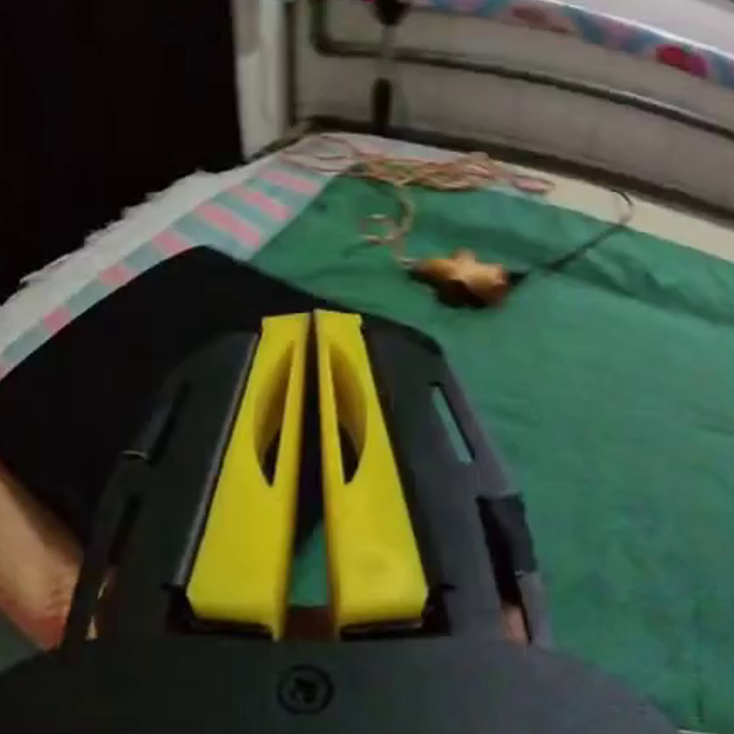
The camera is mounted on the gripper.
Find how much deeper the surface at <428, 238> is than the surface at <726, 524> in this image. Answer in millimeters. No need to be exact. Number only.
=> 320
Find how much deeper the surface at <325, 47> is than the surface at <667, 446> in this image. Answer in millimeters. No need to be exact. Number only.
=> 755
Find how much deeper the surface at <162, 39> is than the surface at <243, 625> in this image. Answer in millimeters. No need to be exact. Number only.
=> 539
